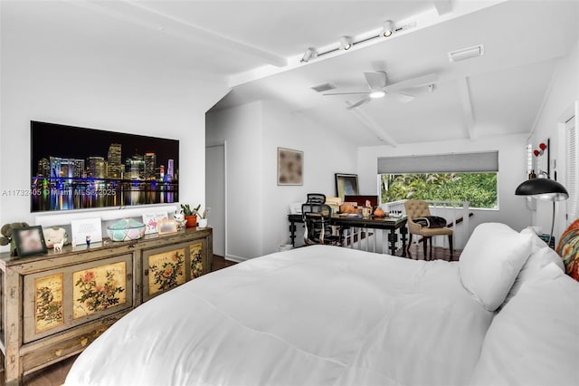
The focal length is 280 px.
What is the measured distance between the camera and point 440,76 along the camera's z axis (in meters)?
3.60

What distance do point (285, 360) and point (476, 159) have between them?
702 cm

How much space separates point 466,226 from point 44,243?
615cm

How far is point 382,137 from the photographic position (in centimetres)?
666

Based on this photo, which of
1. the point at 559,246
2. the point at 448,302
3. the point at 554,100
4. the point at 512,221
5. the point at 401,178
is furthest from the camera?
the point at 401,178

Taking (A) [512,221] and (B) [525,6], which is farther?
(A) [512,221]

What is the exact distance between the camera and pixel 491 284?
122cm

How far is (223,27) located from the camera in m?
2.68

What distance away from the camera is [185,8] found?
238 centimetres

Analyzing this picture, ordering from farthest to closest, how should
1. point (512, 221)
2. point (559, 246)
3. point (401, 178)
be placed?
point (401, 178)
point (512, 221)
point (559, 246)

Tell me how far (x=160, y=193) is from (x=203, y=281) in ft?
6.73

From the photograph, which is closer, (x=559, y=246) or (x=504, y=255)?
(x=504, y=255)

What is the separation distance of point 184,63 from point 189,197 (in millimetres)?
1583

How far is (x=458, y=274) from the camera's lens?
1.67 metres

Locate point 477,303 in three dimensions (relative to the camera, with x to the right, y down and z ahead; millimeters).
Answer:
(842, 493, 1263)

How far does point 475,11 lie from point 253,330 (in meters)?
2.88

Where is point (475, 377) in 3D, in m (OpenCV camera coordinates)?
(0.46, 0.46, 0.70)

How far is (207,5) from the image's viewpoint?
2348 millimetres

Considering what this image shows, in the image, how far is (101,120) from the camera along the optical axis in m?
2.76

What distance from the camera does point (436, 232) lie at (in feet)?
15.4

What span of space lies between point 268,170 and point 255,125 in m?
0.77

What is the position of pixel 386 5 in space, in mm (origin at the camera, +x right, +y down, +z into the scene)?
(830, -1595, 2404)

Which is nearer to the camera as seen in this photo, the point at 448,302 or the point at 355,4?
the point at 448,302
